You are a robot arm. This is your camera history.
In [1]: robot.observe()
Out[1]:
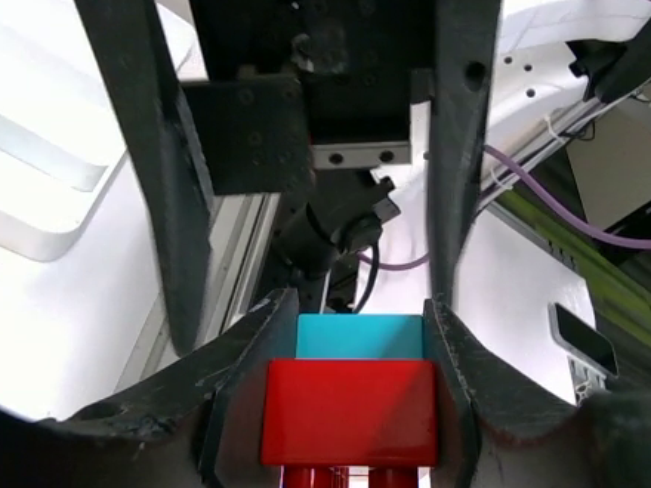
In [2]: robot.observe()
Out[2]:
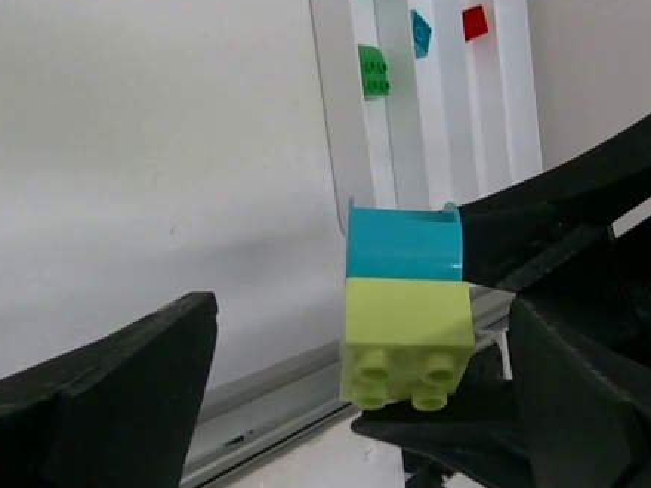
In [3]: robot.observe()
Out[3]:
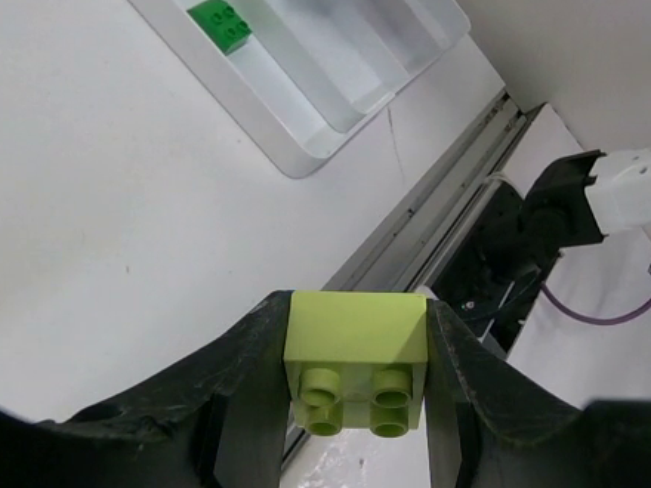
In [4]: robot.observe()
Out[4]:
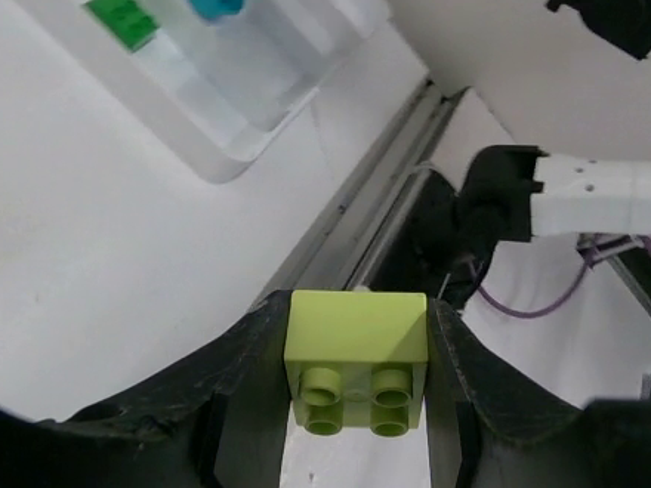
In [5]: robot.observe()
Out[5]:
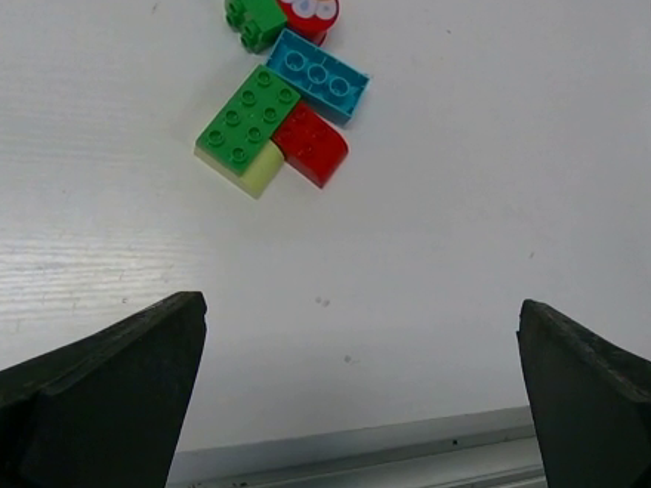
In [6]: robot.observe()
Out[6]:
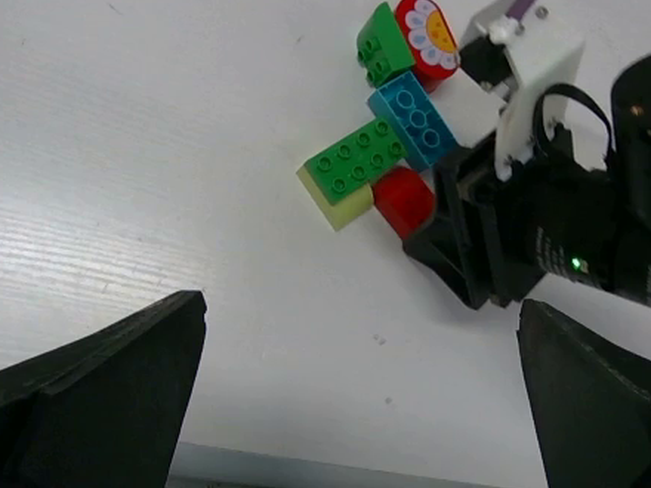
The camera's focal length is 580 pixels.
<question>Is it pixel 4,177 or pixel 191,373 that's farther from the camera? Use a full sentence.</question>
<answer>Of pixel 4,177 and pixel 191,373, the one sitting further away is pixel 4,177.</answer>
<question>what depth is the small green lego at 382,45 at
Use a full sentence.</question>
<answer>The camera sees the small green lego at 382,45 at a depth of 38.7 cm.</answer>
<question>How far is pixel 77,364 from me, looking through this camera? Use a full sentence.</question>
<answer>Relative to the camera, pixel 77,364 sits at a depth of 9.9 cm.</answer>
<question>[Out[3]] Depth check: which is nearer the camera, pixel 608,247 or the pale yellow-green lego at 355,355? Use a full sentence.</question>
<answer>Comparing pixel 608,247 and the pale yellow-green lego at 355,355, the smaller distance from the camera belongs to the pale yellow-green lego at 355,355.</answer>
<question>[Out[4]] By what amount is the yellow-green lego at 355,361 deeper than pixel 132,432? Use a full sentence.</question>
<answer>Subtracting the depth of pixel 132,432 from that of the yellow-green lego at 355,361 gives 6.3 cm.</answer>
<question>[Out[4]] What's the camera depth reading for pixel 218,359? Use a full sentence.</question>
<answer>The estimated depth of pixel 218,359 from the camera is 10.0 cm.</answer>
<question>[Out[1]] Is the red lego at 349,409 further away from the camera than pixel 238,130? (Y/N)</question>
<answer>N.</answer>
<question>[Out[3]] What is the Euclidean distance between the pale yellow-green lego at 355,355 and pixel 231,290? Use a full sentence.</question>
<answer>The actual distance between the pale yellow-green lego at 355,355 and pixel 231,290 is close to 32.5 cm.</answer>
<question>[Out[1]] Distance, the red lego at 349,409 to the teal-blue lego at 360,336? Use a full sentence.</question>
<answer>A straight line from the red lego at 349,409 to the teal-blue lego at 360,336 would be 3.7 cm long.</answer>
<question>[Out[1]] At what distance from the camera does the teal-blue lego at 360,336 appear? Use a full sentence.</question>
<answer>Measured from the camera, the teal-blue lego at 360,336 is 14.3 cm away.</answer>
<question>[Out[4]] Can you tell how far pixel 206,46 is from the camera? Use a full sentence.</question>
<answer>The camera sees pixel 206,46 at a depth of 49.2 cm.</answer>
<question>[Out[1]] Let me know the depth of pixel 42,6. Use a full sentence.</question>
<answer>The picture puts pixel 42,6 at a depth of 59.8 cm.</answer>
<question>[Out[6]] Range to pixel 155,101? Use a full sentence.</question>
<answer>Pixel 155,101 lies at roughly 36.9 cm from the camera.</answer>
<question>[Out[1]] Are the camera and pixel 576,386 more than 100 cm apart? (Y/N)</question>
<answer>N.</answer>
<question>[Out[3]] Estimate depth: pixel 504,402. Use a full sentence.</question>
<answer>The depth at pixel 504,402 is 7.8 cm.</answer>
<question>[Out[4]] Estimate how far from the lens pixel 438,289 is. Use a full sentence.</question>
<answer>From where the picture was taken, pixel 438,289 is about 57.9 cm away.</answer>
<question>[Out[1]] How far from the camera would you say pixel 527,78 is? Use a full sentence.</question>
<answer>The depth at pixel 527,78 is 46.0 cm.</answer>
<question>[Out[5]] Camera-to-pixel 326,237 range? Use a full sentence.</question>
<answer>Relative to the camera, pixel 326,237 sits at a depth of 38.1 cm.</answer>
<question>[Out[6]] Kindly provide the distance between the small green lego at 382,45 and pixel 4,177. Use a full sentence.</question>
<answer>A straight line from the small green lego at 382,45 to pixel 4,177 would be 24.1 cm long.</answer>
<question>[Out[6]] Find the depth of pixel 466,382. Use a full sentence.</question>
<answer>Measured from the camera, pixel 466,382 is 40.0 cm away.</answer>
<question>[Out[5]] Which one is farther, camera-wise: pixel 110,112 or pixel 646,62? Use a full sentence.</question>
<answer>Looking at pixel 110,112 and pixel 646,62, the one further back is pixel 646,62.</answer>
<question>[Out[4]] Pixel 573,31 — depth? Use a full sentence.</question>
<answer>Seen from the camera, pixel 573,31 lies at a depth of 68.0 cm.</answer>
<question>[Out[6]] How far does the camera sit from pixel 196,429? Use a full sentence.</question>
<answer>Pixel 196,429 lies at roughly 34.7 cm from the camera.</answer>
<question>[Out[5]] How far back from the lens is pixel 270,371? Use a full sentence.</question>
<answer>The depth at pixel 270,371 is 36.1 cm.</answer>
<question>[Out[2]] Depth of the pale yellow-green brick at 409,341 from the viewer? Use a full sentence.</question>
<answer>The depth of the pale yellow-green brick at 409,341 is 13.6 cm.</answer>
